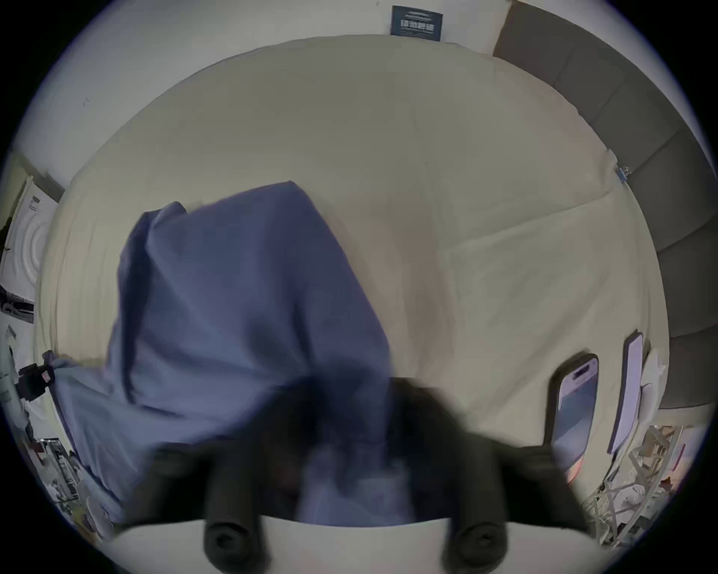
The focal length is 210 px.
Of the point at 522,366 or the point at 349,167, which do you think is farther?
the point at 349,167

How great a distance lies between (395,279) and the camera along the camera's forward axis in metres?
0.12

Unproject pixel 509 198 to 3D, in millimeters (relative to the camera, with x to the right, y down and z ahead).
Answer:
(119, -70, 131)

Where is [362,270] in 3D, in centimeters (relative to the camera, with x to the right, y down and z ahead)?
(0.2, -1.0, 12.1)

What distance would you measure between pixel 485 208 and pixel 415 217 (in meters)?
0.06

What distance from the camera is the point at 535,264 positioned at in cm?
12.0

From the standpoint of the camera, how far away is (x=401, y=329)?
114 millimetres

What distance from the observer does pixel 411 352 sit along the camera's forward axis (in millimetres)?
111

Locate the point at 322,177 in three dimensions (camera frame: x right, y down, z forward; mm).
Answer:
(-26, -78, 135)

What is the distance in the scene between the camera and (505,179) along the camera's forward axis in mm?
135

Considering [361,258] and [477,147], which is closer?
[361,258]

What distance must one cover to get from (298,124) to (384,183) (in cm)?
10.9

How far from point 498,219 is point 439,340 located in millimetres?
97

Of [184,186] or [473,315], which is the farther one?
[184,186]

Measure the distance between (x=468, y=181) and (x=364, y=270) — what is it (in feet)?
0.35

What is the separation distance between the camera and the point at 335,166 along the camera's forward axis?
0.451 feet

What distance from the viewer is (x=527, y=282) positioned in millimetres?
118

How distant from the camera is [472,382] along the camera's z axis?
0.11 meters

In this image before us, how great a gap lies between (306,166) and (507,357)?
190 millimetres

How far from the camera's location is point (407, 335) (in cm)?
11.3

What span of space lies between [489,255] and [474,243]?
0.043 ft
